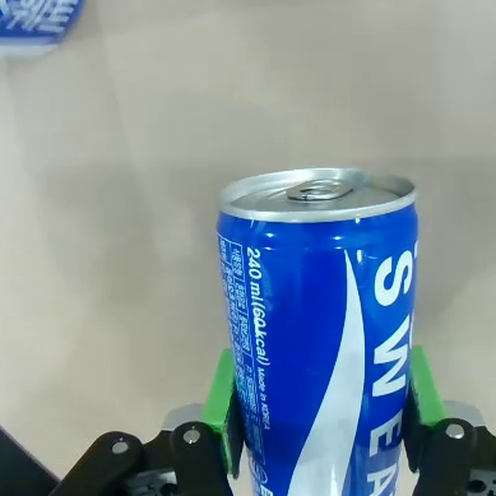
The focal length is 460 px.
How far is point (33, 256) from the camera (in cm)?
18.6
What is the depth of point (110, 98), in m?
0.16
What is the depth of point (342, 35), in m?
0.14
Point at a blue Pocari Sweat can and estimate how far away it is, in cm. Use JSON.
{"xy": [319, 241], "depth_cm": 9.3}
